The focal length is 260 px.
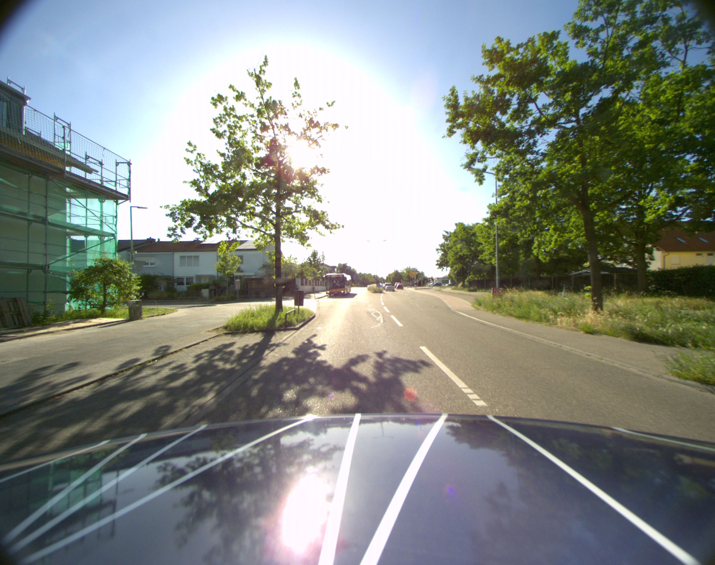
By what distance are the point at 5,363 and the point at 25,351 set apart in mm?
1212

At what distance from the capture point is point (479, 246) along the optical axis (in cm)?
3484

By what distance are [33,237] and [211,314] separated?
7736mm

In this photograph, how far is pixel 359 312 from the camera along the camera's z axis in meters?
15.1

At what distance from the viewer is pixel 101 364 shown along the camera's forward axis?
17.3 feet

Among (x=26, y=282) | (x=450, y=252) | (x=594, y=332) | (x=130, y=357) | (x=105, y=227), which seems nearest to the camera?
(x=130, y=357)

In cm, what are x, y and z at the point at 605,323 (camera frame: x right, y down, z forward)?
(745, 125, 765)

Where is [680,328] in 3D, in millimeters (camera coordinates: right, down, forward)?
(8946, 1277, 7031)

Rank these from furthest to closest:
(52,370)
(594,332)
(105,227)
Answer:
(105,227)
(594,332)
(52,370)

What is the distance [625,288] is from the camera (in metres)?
19.2

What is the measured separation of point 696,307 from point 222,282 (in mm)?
37086

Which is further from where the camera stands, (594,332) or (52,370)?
(594,332)

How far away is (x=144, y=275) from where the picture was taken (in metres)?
31.2

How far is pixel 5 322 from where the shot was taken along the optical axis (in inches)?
360

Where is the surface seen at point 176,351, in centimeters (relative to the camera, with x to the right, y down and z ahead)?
(-443, 169, 626)

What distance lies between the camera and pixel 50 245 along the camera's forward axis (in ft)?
38.4

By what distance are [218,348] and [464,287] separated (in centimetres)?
4989

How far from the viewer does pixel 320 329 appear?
9524 mm

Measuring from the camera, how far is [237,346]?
6.97 metres

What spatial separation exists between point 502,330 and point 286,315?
791cm

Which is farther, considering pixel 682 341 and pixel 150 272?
pixel 150 272

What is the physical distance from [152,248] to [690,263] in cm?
7465

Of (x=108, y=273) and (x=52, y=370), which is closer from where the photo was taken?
(x=52, y=370)
